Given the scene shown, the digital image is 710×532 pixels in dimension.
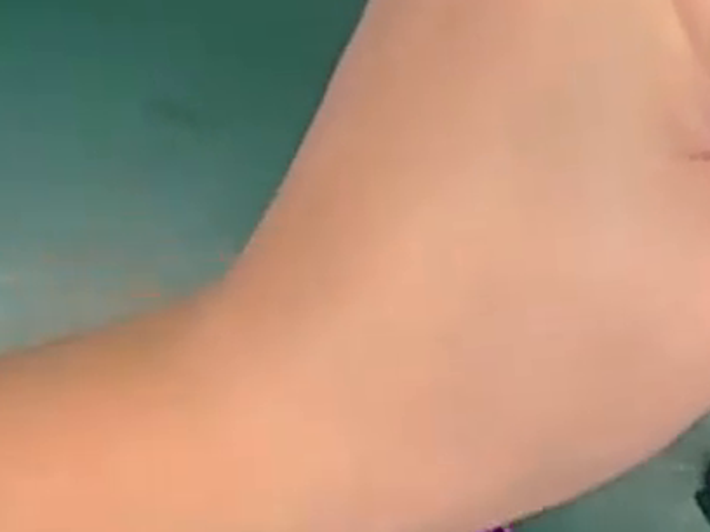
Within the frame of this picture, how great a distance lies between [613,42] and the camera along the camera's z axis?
0.136 metres

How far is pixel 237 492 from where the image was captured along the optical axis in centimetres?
15.2

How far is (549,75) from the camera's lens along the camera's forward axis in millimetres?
138

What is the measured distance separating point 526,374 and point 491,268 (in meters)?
0.013

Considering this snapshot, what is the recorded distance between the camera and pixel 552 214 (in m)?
0.141

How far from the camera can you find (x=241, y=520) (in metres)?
0.151

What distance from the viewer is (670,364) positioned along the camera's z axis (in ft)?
0.478

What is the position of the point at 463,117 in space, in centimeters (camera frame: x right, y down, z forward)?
(1.2, -1.6, 14.1)

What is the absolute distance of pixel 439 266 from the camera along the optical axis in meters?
0.142

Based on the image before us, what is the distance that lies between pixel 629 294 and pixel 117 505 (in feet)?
0.220

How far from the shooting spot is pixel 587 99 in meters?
0.138

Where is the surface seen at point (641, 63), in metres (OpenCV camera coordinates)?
(0.030, -0.021, 0.137)

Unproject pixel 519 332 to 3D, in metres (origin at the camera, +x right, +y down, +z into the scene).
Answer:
(0.018, 0.008, 0.143)

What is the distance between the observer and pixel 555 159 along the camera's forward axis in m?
0.140
